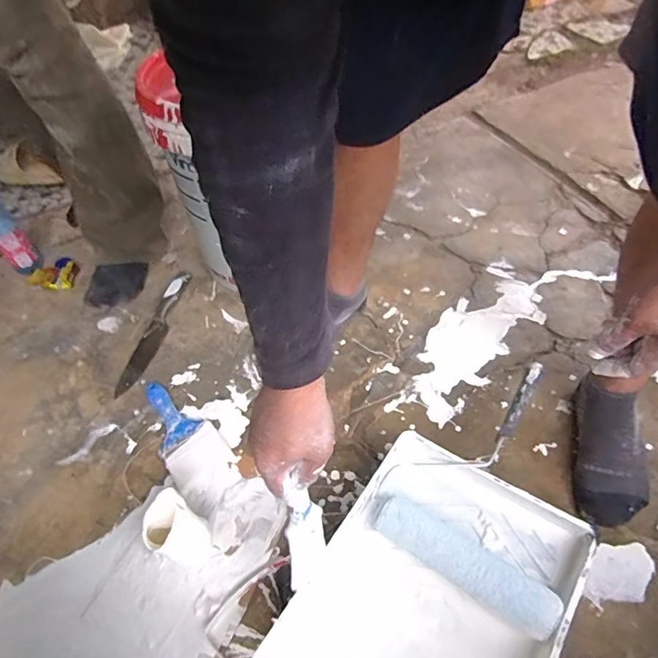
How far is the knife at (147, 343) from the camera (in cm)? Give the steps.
Opposite edges: (186, 273), (122, 395)
Real size across the view ≈ 27.6 cm
Size in pixels = sqrt((186 - 122)^2 + (395 - 273)^2) = 138 px
Focal length ≈ 470 px
Distance from the camera = focal length * real size / size in pixels = 470 * 27.6 / 138 = 94.0 cm
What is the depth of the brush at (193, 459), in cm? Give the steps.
Opposite edges: (144, 388), (224, 495)
Real size across the view ≈ 22.5 cm
Size in pixels = sqrt((224 - 144)^2 + (495 - 388)^2) = 134 px
Distance from the camera = focal length * real size / size in pixels = 470 * 22.5 / 134 = 78.9 cm
